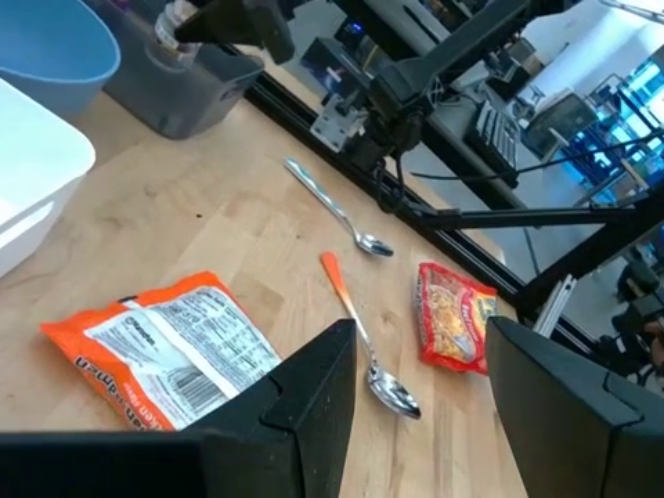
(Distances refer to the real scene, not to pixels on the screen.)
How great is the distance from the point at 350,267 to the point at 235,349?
226mm

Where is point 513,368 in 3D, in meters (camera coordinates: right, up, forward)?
(0.036, -0.024, 0.085)

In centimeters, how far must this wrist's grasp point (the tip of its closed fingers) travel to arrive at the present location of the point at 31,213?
22.8

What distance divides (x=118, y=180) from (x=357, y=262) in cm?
25.7

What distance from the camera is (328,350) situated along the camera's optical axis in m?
0.086

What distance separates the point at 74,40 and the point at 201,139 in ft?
0.455

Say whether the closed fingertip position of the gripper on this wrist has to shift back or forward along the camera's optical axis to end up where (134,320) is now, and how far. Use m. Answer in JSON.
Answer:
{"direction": "forward", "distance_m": 0.187}

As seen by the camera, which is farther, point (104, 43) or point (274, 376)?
point (104, 43)

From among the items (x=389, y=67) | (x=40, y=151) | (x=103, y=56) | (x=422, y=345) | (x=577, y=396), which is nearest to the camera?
(x=577, y=396)

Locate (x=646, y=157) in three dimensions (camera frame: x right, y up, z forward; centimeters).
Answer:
(302.7, 88.7, 400.8)

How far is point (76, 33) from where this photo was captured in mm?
390

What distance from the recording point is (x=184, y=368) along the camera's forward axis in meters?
0.278

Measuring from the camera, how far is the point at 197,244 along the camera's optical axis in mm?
395

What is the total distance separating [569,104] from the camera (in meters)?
4.203

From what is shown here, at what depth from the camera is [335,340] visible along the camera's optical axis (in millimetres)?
91

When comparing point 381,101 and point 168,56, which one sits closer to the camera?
point 168,56

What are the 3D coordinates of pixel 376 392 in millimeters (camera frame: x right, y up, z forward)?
(40, -127, 393)

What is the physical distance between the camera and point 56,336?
0.873 ft

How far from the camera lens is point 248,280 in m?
0.404

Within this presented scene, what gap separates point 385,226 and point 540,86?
4593mm

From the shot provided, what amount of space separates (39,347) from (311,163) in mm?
402

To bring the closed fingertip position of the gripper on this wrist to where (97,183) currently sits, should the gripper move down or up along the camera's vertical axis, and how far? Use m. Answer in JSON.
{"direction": "up", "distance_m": 0.072}

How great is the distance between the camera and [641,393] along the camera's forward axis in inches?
2.45

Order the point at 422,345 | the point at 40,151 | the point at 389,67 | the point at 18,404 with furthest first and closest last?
the point at 389,67 → the point at 422,345 → the point at 40,151 → the point at 18,404

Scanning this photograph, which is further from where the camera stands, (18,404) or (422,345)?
(422,345)

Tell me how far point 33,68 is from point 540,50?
495.5cm

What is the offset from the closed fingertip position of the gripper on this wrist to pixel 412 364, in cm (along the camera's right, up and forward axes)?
(6.5, -10.2, 35.8)
